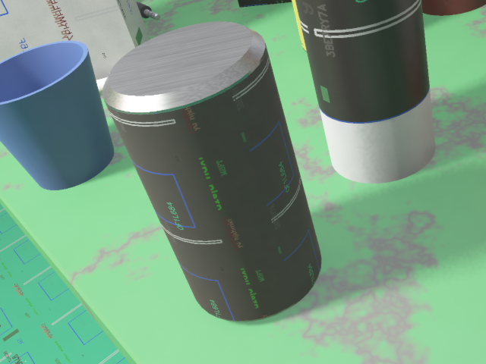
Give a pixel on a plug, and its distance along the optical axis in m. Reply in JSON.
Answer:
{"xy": [147, 11], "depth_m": 0.639}

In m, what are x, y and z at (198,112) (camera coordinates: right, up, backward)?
(-0.015, 0.024, -0.211)

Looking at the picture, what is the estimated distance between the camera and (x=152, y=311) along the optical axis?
0.303 m

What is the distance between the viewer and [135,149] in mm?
230

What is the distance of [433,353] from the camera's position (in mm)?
243

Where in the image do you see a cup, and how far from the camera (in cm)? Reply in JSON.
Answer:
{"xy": [54, 114], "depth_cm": 37.8}

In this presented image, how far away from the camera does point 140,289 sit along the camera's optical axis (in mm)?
318

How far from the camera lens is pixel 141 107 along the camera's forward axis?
213 millimetres

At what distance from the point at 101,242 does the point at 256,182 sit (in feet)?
0.514

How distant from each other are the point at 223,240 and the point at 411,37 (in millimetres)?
136

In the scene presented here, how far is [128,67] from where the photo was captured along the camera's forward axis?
237 millimetres

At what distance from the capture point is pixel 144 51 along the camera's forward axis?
0.807 ft

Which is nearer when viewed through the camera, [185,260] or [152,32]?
[185,260]

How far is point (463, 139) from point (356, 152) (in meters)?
0.067

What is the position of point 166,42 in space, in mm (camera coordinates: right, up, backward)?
(-31, 57, -248)

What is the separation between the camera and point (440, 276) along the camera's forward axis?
272 millimetres

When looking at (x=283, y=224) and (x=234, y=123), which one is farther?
(x=283, y=224)

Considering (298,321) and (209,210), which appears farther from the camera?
(298,321)

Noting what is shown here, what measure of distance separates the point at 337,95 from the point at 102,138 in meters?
0.181
